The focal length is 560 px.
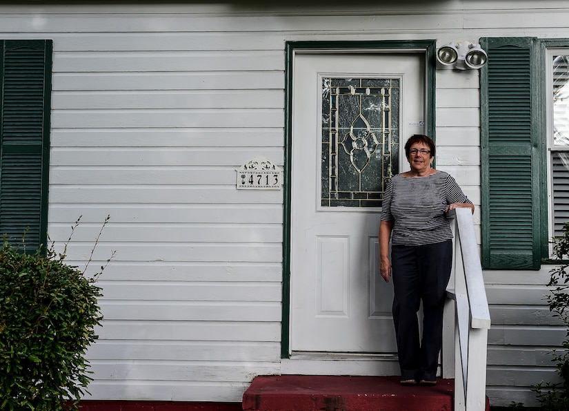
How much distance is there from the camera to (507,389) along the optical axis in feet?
12.5

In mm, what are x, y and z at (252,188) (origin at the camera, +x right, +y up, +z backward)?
(-222, 116, -3932)

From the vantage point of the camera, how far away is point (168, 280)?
3.94 metres

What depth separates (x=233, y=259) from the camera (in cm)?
392

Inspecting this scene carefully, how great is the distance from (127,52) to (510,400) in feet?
11.8

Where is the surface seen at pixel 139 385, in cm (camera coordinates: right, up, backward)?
(-100, -125, -389)

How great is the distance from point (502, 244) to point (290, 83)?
6.06ft

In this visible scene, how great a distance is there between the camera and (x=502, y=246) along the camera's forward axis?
385 cm

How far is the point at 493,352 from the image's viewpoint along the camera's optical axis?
3.84 metres

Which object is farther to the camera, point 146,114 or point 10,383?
point 146,114

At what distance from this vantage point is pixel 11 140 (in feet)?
13.1

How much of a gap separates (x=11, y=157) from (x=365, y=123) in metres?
2.55

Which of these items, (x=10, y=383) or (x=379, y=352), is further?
(x=379, y=352)

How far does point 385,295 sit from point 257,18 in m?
2.17

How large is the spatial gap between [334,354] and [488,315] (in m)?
1.54

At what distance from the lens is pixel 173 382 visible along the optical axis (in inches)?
153

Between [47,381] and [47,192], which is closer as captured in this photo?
[47,381]

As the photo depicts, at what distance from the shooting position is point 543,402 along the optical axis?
12.1 feet

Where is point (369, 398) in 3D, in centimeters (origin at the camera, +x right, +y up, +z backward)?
(51, -115, -334)

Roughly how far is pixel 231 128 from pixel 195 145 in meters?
0.28

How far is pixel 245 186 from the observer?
3.94m
